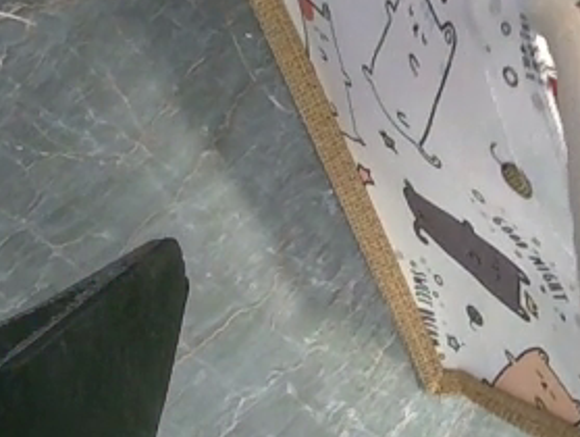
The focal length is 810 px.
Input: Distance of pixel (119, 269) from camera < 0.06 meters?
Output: no
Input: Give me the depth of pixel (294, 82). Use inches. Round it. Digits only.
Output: 12
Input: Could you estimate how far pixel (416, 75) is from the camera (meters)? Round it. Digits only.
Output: 0.23
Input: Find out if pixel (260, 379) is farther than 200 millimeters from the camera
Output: yes
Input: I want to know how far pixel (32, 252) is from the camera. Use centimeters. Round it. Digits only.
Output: 30
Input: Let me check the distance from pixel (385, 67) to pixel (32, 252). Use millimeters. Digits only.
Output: 139
